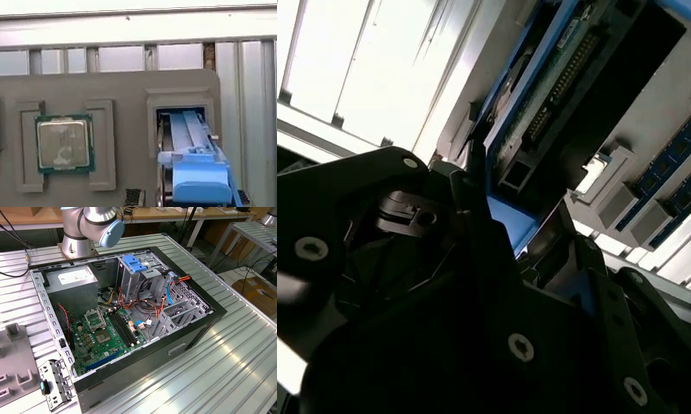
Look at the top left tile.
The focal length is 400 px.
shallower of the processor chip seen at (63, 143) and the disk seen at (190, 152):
The disk.
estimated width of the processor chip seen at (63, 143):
3.6cm.
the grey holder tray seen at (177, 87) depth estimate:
26.8cm.
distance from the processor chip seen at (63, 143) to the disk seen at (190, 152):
13.3cm.
